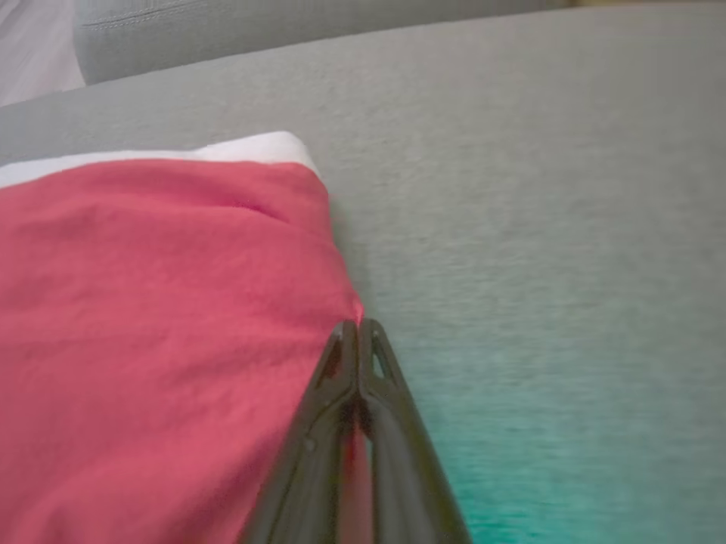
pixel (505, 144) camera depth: 16.1cm
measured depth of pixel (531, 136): 16.2cm
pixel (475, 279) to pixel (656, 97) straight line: 12.3cm
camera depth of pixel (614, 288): 12.2cm
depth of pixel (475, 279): 12.9cm
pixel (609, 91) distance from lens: 17.2cm
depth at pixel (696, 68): 17.3cm
